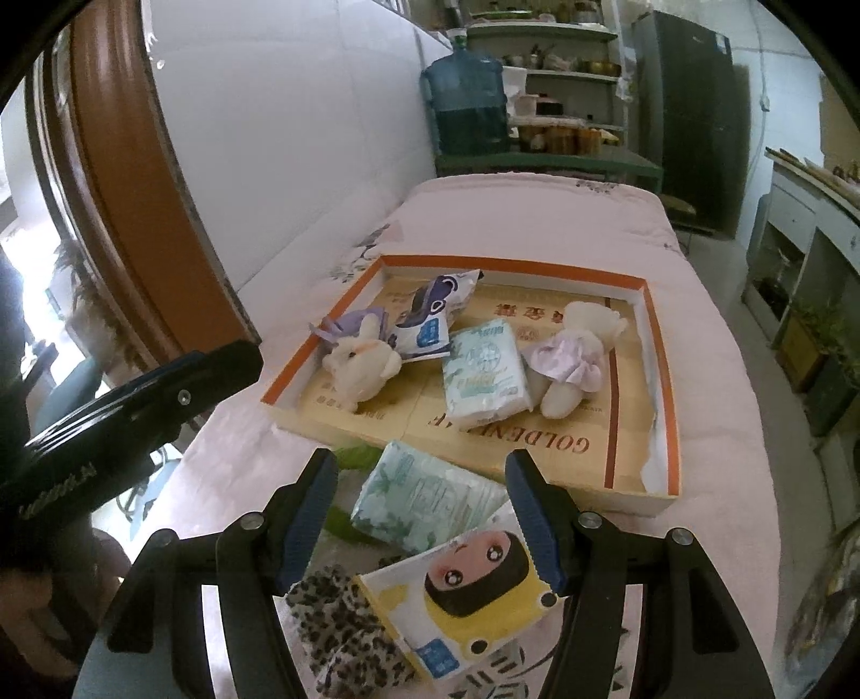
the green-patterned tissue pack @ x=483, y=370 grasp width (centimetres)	6
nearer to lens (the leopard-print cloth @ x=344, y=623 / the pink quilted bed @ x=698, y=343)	leopard-print cloth
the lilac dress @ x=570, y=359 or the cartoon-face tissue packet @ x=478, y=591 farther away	lilac dress
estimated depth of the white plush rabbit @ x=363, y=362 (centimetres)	24
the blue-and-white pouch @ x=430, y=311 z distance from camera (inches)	10
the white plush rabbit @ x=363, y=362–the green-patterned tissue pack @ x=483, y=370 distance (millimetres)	86
